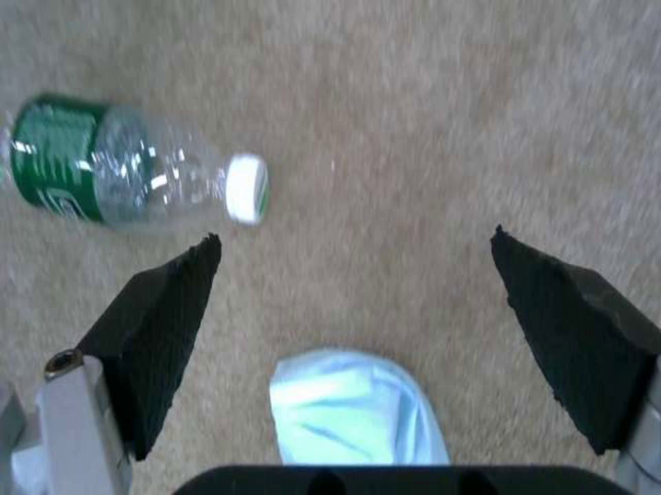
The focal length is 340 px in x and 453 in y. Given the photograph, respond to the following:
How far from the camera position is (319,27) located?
0.232m

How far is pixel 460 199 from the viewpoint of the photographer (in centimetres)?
22.2

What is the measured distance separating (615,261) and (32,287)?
42.5 cm

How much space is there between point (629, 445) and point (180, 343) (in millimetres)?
109

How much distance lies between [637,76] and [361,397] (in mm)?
223

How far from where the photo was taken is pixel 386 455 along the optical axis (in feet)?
0.677

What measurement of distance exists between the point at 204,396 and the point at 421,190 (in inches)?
7.69

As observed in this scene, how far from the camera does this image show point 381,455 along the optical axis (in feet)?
0.679

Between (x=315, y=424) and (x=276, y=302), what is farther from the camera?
(x=276, y=302)

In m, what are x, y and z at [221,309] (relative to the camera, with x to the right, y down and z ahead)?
(-0.082, 0.034, 0.252)

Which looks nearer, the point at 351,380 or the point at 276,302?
the point at 351,380

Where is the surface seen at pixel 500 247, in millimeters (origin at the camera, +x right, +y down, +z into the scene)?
(59, -1, 118)

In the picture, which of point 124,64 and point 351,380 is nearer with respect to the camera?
point 351,380

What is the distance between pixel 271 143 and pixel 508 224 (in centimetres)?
16.5

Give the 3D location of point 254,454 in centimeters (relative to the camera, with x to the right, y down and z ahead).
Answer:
(-5.7, 11.4, 25.0)

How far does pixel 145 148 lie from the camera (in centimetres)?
20.8

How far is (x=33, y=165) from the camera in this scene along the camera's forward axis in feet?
0.668

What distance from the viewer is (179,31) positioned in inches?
9.76

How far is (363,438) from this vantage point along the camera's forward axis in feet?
0.682

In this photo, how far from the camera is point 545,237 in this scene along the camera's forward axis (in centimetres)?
21.5

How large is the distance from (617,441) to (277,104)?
22.1 centimetres
